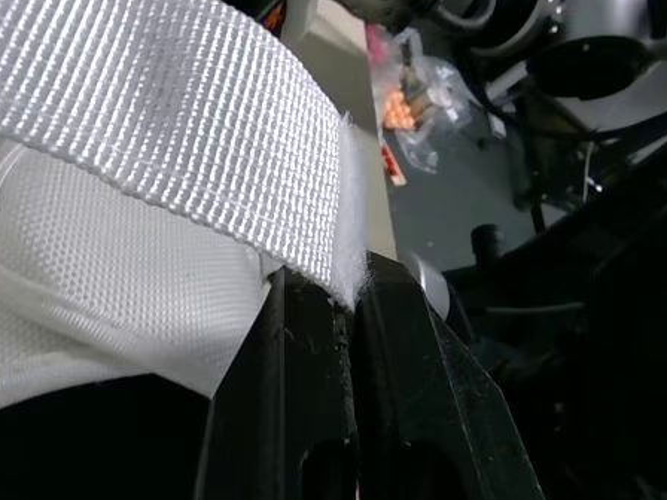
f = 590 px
Which one's nearer, the point at (308, 161) or the point at (29, 363)? Answer in a sentence.
=> The point at (308, 161) is closest.
Which one's nearer, the point at (9, 369) or the point at (213, 45)? Answer in a sentence.
=> The point at (213, 45) is closest.
Which one's nearer, the point at (219, 45) or the point at (37, 347)? Answer in a sentence.
=> The point at (219, 45) is closest.
So how far is the white woven strap near (130, 104) from the point at (311, 212)? Tell me briefly.
=> Around 0.025 m, point to point.
what is distance of the white woven strap near (130, 104) to the camera
Answer in a sentence.
=> The depth is 0.062 m.
